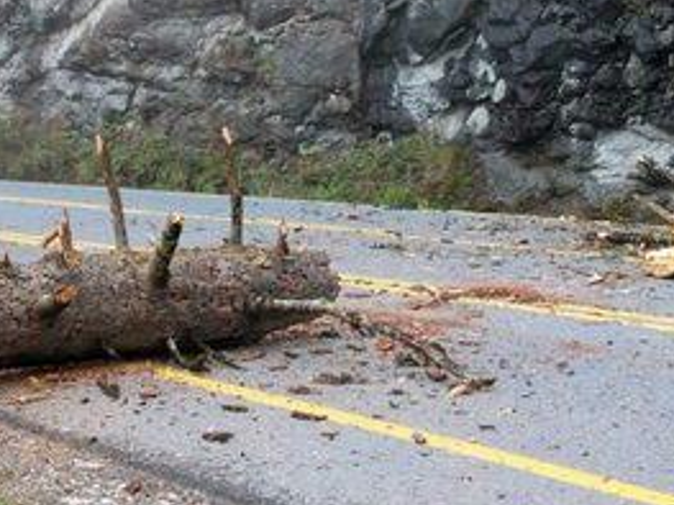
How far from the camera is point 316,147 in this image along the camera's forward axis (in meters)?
18.3

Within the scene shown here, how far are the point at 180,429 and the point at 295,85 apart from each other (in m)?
13.6

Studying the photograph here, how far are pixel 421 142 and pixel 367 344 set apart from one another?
10.0 meters

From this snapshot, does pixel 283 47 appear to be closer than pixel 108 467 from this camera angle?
No

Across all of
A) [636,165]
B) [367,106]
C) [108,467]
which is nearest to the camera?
[108,467]

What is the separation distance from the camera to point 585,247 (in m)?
11.3

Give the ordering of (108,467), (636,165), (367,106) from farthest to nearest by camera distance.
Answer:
(367,106), (636,165), (108,467)

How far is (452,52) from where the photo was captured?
1720cm

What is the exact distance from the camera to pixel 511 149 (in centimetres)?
1622

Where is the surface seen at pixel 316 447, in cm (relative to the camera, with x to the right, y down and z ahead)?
(-9, 81, 542)

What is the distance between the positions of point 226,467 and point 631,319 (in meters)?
3.55

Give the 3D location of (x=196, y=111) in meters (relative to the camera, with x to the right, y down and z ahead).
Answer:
(-2.22, -2.21, 20.00)

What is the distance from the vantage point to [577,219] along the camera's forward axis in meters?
14.1

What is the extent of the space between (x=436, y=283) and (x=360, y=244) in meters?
2.20

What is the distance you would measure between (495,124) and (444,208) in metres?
1.60

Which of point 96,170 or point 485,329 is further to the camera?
point 96,170

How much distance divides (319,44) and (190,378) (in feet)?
42.0

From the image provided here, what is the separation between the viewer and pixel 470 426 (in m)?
5.65

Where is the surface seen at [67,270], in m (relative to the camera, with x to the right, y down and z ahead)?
(-1.41, 0.09, 6.70)

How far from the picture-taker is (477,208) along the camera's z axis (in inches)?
620

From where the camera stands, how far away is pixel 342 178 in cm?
1734

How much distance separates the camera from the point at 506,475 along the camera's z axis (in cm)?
499

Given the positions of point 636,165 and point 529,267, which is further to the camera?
point 636,165
